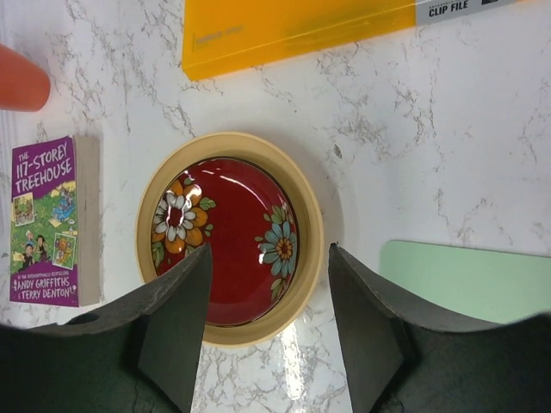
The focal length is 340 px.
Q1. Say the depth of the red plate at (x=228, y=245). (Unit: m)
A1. Approximately 0.323 metres.

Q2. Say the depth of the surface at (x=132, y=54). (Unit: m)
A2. Approximately 0.397 metres.

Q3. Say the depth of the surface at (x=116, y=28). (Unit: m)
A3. Approximately 0.408 metres.

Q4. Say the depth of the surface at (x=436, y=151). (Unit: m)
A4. Approximately 0.272 metres.

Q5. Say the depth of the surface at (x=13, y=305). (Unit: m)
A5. Approximately 0.455 metres.

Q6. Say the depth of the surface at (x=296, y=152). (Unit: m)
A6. Approximately 0.315 metres.

